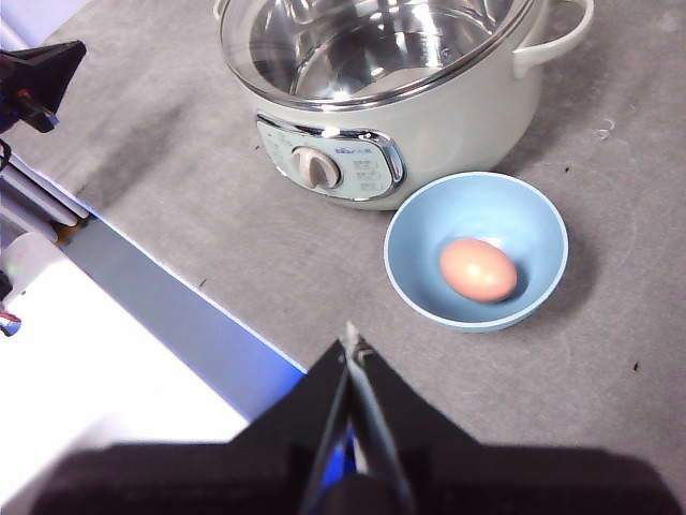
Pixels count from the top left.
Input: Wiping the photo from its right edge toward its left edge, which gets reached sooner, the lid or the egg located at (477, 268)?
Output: The egg
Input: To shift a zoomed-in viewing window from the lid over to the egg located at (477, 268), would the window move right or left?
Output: Right
